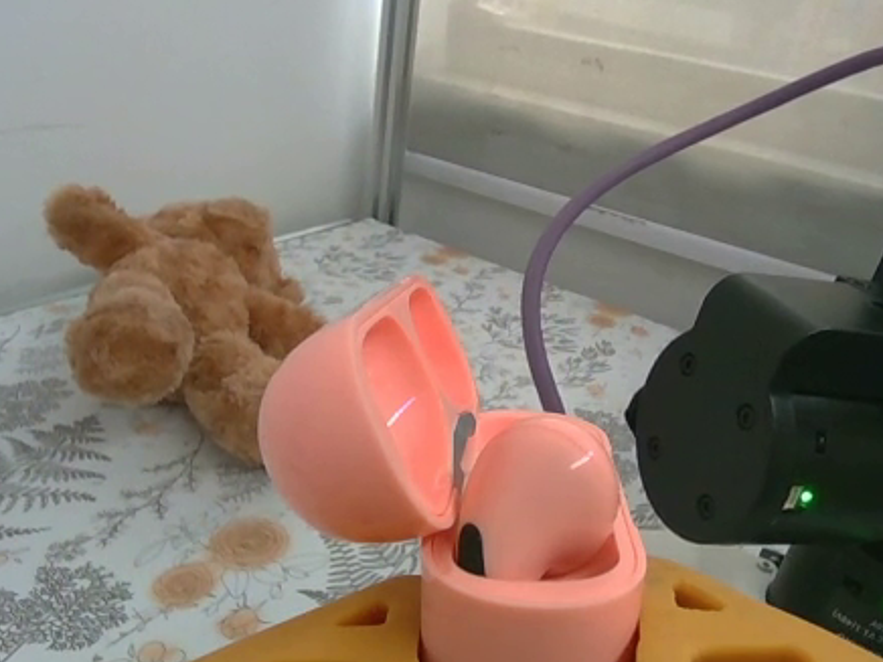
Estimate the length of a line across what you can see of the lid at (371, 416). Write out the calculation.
Actual size ≈ 2.1 cm
Endpoints: (322, 330), (436, 531)
Apparent size = √((436 - 322)² + (531 - 330)²) = 231 px
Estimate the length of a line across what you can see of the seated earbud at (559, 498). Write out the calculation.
Actual size ≈ 1.5 cm
Endpoints: (461, 493), (619, 502)
Apparent size = √((619 - 461)² + (502 - 493)²) = 158 px
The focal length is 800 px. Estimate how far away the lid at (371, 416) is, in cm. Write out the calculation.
Depth = focal length × actual size / apparent size = 800 × 2.1 / 231 = 7.3 cm
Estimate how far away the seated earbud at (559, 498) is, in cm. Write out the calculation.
Depth = focal length × actual size / apparent size = 800 × 1.5 / 158 = 7.6 cm
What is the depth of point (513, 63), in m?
0.913
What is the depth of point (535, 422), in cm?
7.7
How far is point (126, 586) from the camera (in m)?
0.383
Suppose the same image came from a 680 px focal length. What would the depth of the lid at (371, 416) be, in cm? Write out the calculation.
Depth = focal length × actual size / apparent size = 680 × 2.1 / 231 = 6.2 cm
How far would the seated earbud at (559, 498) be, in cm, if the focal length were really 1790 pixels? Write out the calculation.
Depth = focal length × actual size / apparent size = 1790 × 1.5 / 158 = 17.0 cm
